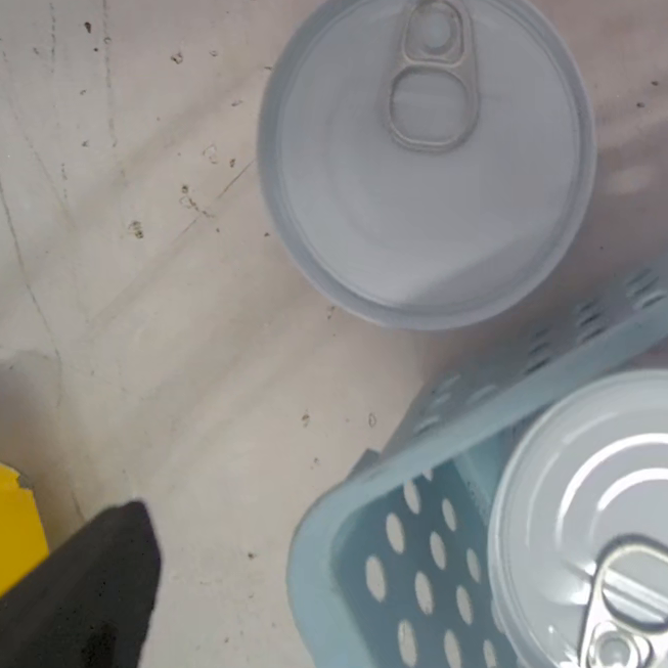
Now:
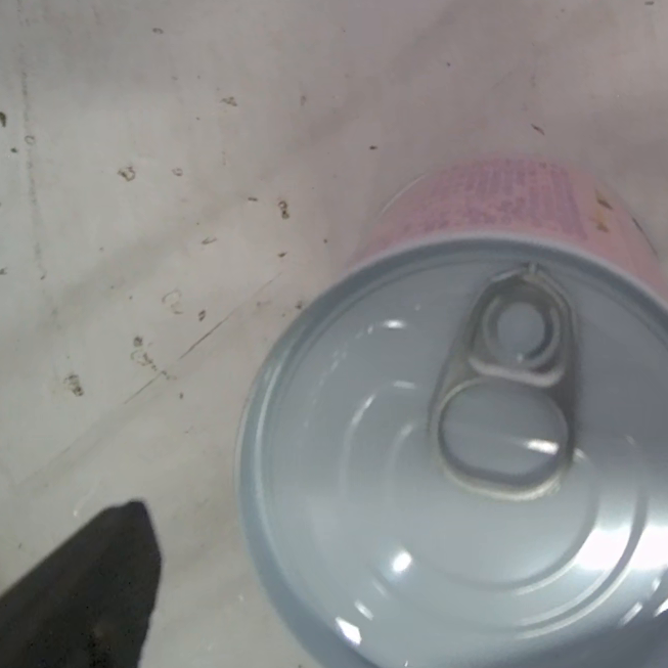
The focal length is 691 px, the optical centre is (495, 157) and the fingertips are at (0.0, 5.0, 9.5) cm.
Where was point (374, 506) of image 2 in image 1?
[353, 175]
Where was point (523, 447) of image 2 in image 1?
[444, 117]
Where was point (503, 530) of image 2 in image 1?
[436, 181]
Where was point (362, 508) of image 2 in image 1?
[346, 178]
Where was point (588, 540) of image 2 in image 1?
[491, 183]
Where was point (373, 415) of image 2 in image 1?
[346, 107]
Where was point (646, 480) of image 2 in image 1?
[528, 136]
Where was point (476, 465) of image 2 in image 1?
[415, 134]
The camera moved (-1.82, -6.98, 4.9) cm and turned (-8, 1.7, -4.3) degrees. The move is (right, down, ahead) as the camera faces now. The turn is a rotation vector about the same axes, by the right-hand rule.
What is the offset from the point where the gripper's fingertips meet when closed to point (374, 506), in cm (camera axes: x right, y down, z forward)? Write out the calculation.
Match in image 1: (353, 175)
Lens distortion: small
Corrected for the turn = (353, 175) rotated by (8, -1.7, 4.3) degrees = (333, 66)
Parallax in y = 66 − 506 = -440 px
Pixels from centre = 66 − 157 = -91 px
Depth = (focal length × move down − pixels from centre × move ahead) / parallax = (691 × (-6.98) − (-91) × 4.9) / (-440) = (-4823.18 − (-445.9)) / (-440) = -4377.28 / (-440) = 9.9 cm
Right of the camera ≈ -1.7 cm
Down from the camera ≈ 4.7 cm
Offset = (right, down, depth) − fingertips = (-1.7, 4.7, 9.9) − (0.0, 5.0, 9.5) = (-1.7, -0.3, 0.4) cm
If I closed now, would that point be between the fingertips? maybe
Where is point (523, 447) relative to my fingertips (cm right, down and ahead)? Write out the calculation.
Match in image 1: (444, 117)
Lens distortion: small
Corrected for the turn = (444, 117) rotated by (8, -1.7, 4.3) degrees = (429, 14)
Parallax in y = 14 − 447 = -433 px
Pixels from centre = 14 − 157 = -143 px
Depth = (focal length × move down − pixels from centre × move ahead) / parallax = (691 × (-6.98) − (-143) × 4.9) / (-433) = (-4823.18 − (-700.7)) / (-433) = -4122.48 / (-433) = 9.5 cm
Right of the camera ≈ 0.4 cm
Down from the camera ≈ 3.7 cm
Offset = (right, down, depth) − fingertips = (0.4, 3.7, 9.5) − (0.0, 5.0, 9.5) = (0.4, -1.3, 0.0) cm
If I closed now, would that point be between the fingertips? maybe
